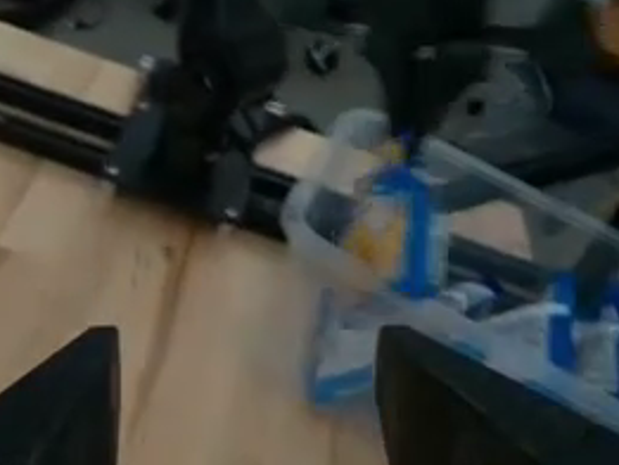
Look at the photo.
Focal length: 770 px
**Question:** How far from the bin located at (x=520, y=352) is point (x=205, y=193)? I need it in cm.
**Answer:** Around 29.7 centimetres.

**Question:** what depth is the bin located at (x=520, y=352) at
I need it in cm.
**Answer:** Depth: 47.2 centimetres.

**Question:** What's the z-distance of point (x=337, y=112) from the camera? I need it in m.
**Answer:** It's roughly 2.595 metres from the lens.

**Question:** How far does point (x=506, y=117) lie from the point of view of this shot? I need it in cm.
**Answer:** That's 253.2 centimetres.

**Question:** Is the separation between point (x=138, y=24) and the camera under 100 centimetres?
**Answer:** No

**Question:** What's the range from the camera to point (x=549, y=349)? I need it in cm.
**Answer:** The depth is 50.8 centimetres.

